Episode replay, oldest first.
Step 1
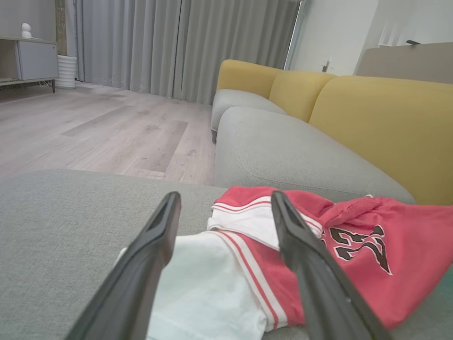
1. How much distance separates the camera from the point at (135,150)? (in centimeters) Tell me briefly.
Maybe 143.9 cm.
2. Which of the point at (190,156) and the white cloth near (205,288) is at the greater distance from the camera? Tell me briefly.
The point at (190,156) lies farther out.
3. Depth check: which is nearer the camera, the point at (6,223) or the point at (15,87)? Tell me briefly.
I'd say the point at (6,223).
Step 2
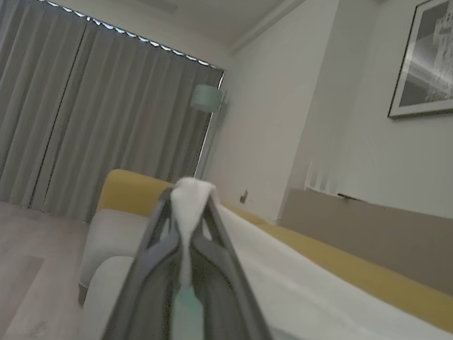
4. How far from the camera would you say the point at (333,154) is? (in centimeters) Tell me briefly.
It's 207.7 cm away.
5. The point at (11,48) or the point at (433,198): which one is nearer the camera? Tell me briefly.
It looks like the point at (433,198) is nearer.
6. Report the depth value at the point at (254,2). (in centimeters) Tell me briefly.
289.6 cm from the camera.
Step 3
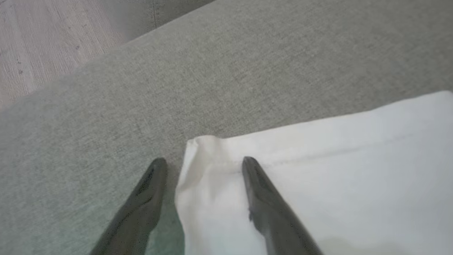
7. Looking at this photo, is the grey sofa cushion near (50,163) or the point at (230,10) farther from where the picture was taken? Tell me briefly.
That would be the point at (230,10).
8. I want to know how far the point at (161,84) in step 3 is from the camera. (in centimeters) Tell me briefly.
The camera is 11.9 cm from the point at (161,84) in step 3.
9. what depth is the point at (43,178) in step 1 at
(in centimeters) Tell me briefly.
Close to 35.3 cm.
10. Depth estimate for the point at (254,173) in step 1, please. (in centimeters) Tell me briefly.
I'd estimate 60.7 cm.
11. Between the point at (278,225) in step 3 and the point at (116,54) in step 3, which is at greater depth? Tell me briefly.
My answer is the point at (116,54) in step 3.
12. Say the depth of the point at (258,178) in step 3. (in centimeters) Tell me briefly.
The point at (258,178) in step 3 sits about 9.2 cm away.
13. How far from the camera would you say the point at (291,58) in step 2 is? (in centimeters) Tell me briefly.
It's 243.1 cm away.
